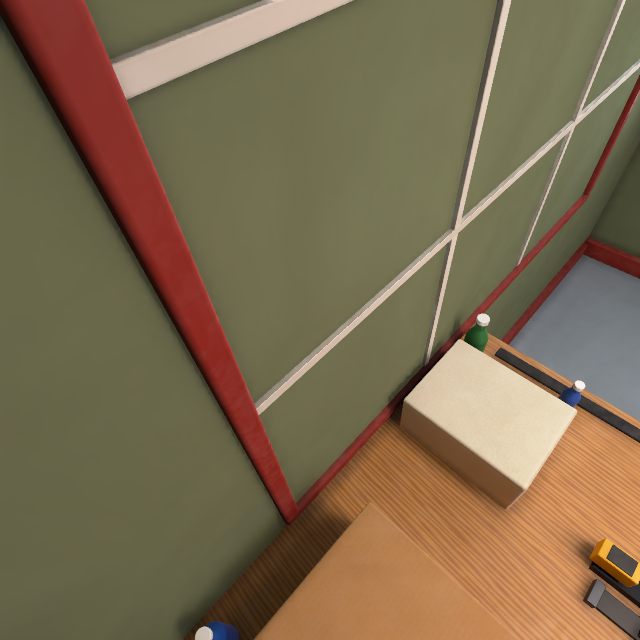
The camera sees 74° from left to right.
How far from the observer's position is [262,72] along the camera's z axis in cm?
38.2

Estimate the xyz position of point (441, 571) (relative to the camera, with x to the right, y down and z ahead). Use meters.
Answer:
(0.244, 0.505, 0.855)

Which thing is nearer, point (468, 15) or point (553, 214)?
point (468, 15)

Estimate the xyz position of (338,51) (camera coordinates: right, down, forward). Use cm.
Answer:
(1.9, -27.3, 43.4)

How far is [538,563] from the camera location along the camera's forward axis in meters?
1.06

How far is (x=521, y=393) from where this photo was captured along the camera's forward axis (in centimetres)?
115.8

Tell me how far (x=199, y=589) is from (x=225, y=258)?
823mm

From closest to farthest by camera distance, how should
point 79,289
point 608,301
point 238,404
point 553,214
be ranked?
point 79,289, point 238,404, point 553,214, point 608,301

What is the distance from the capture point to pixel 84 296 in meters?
0.37

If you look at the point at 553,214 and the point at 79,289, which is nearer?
the point at 79,289

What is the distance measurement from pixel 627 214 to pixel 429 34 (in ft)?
8.41

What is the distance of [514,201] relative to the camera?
1.15 m

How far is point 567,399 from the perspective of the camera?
4.005 feet

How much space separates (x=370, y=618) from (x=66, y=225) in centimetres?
86.0

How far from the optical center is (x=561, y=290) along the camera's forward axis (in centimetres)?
258.9

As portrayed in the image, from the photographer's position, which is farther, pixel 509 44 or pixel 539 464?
pixel 539 464

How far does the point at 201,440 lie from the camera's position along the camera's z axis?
0.63 m

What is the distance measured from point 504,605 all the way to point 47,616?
3.160 ft

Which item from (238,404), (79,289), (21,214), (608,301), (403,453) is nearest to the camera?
(21,214)

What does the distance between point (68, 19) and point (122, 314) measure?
23.7 cm

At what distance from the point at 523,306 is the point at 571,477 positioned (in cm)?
122.8

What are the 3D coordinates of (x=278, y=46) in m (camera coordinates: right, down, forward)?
(-0.037, -0.244, 0.380)

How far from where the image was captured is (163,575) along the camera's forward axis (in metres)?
0.77
